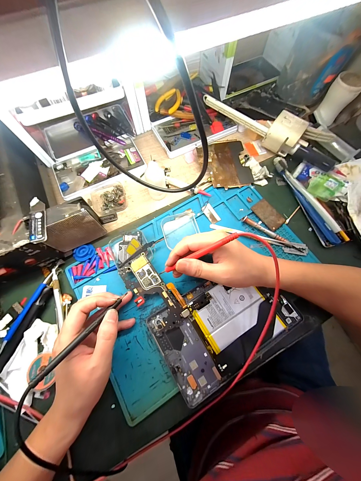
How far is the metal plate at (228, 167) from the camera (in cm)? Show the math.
Endpoints: (217, 142), (231, 188)
Actual size ≈ 10.0 cm
Size in the image = √((231 − 217)² + (188 − 142)²) = 48 px
Focal length ≈ 170 px
Distance from the camera = focal length × actual size / size in the image = 170 × 10.0 / 48 = 35.4 cm
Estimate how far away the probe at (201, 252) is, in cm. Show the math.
Endpoints: (165, 270), (238, 235)
Actual size ≈ 10.3 cm
Size in the image = √((238 − 165)² + (270 − 235)²) = 81 px
Distance from the camera = focal length × actual size / size in the image = 170 × 10.3 / 81 = 21.6 cm
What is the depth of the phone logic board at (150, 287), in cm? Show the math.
Endpoints: (133, 257), (179, 319)
Actual size ≈ 12.1 cm
Size in the image = √((179 − 133)² + (319 − 257)²) = 77 px
Distance from the camera = focal length × actual size / size in the image = 170 × 12.1 / 77 = 26.7 cm
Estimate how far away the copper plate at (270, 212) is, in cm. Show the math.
Endpoints: (256, 203), (280, 226)
Actual size ≈ 6.4 cm
Size in the image = √((280 − 256)² + (226 − 203)²) = 33 px
Distance from the camera = focal length × actual size / size in the image = 170 × 6.4 / 33 = 33.0 cm
